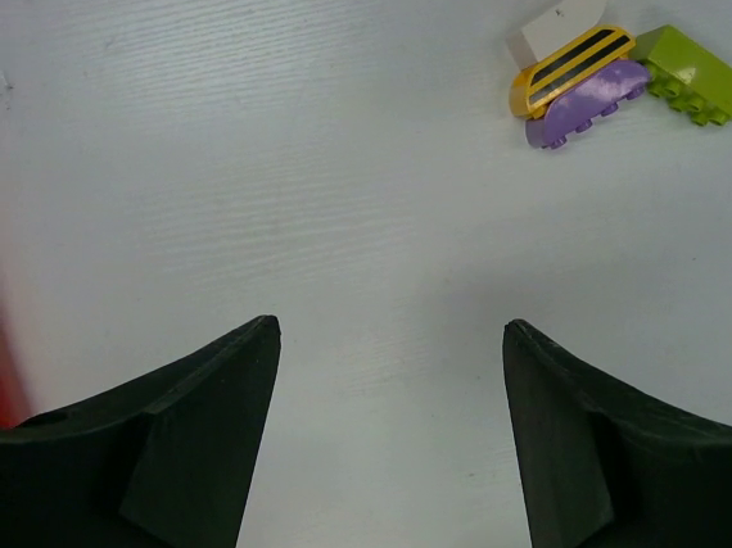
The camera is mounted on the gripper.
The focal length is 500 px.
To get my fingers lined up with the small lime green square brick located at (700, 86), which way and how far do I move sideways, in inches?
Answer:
right 6.2 inches
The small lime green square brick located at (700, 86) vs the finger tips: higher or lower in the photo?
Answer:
higher
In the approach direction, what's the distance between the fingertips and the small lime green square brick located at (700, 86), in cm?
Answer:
15.6 centimetres
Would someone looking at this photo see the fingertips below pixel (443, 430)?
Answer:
no
